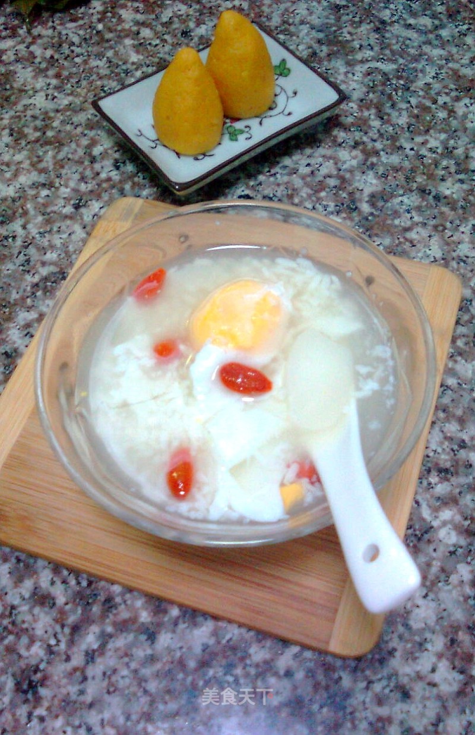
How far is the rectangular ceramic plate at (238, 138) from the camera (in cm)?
45.1
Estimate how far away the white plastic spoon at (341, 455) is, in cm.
32.6
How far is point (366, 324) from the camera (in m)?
0.366
